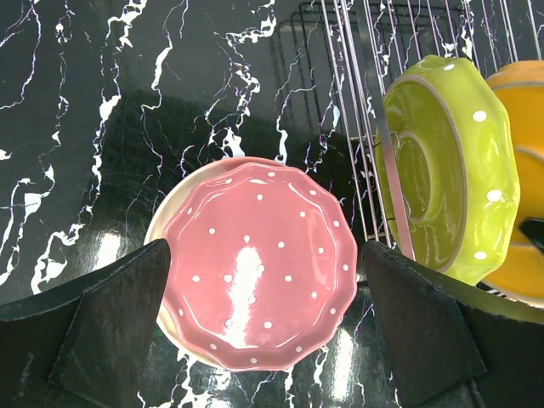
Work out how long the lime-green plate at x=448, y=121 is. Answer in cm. Roughly 16.9 cm.
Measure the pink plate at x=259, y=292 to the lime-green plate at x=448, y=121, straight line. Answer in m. Somewhere around 0.220 m.
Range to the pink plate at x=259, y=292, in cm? Depth: 32.6 cm.
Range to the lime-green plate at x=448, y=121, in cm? The camera is 21.7 cm from the lime-green plate at x=448, y=121.
